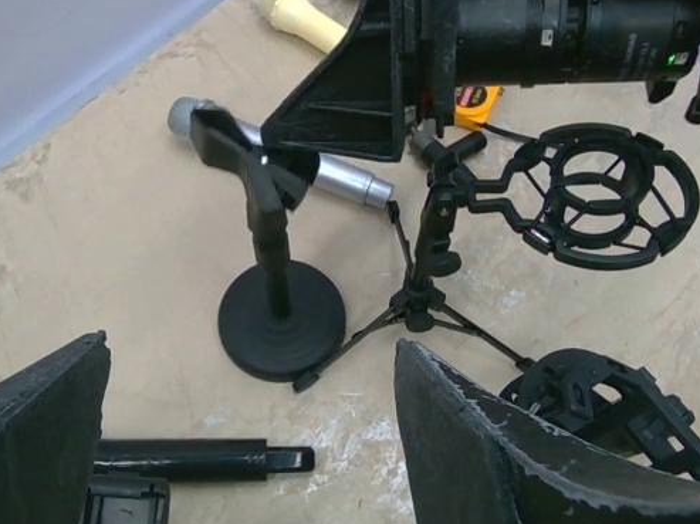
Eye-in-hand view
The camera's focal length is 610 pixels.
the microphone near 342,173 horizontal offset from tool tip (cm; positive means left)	-6.3
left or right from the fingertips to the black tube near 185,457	left
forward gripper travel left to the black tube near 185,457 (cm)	10.6
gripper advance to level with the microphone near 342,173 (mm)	352
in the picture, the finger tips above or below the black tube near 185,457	above
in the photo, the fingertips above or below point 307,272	below
